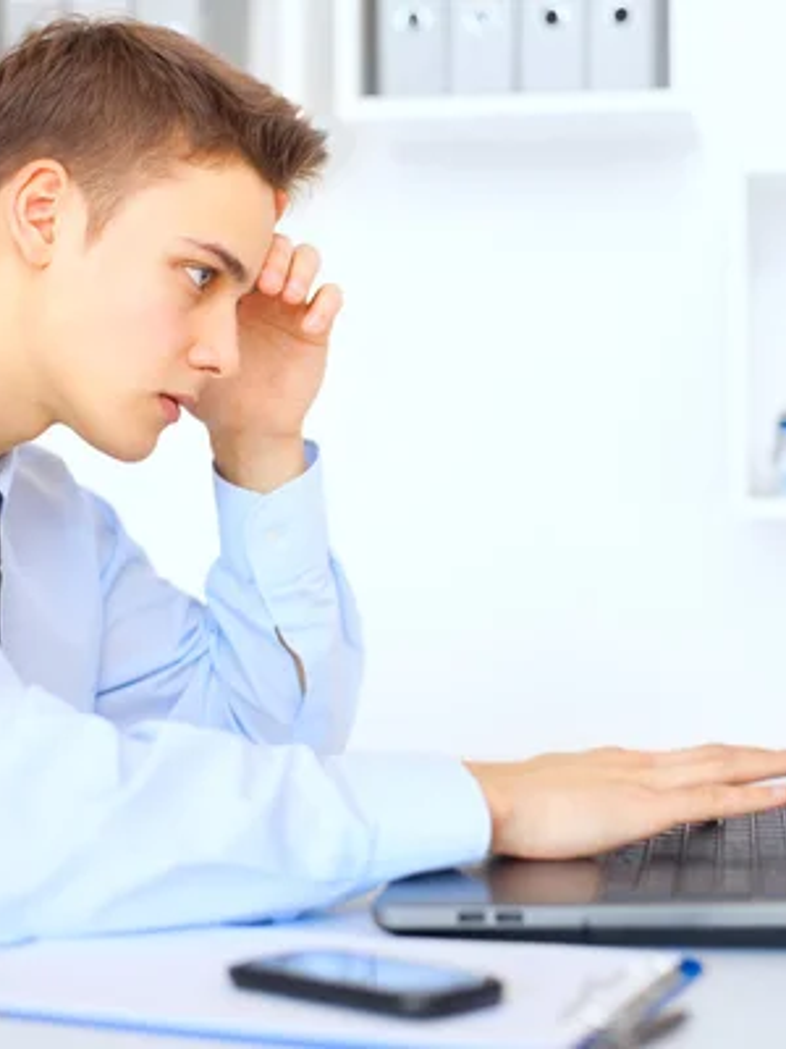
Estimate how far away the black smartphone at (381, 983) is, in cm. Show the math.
Edge pixels: (234, 963), (496, 1004)
Real span across the view: about 12.5 cm
Span in the image = sqrt((496 - 234)^2 + (1004 - 963)^2) = 265 px
Focal length: about 1860 px
Distance from the camera = focal length * real span / span in the image = 1860 * 12.5 / 265 = 87.7 cm
